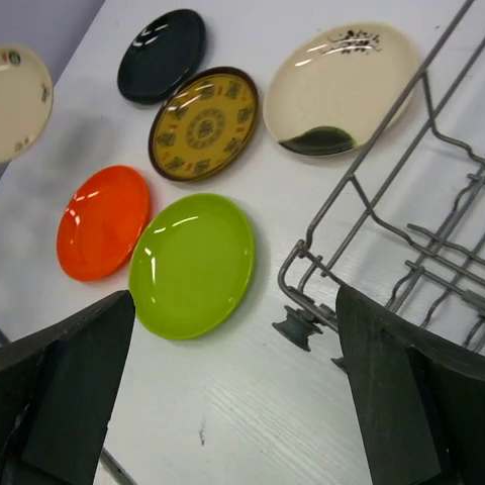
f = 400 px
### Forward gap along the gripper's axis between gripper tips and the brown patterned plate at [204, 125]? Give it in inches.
~12.8 in

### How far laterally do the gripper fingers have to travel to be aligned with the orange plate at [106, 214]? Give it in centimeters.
left 17.0 cm

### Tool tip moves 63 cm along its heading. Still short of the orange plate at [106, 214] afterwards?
no

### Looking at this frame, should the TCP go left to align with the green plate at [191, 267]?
yes

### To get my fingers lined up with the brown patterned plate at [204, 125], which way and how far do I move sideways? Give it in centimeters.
left 4.4 cm

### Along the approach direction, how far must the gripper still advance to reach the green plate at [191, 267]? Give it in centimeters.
~16.1 cm

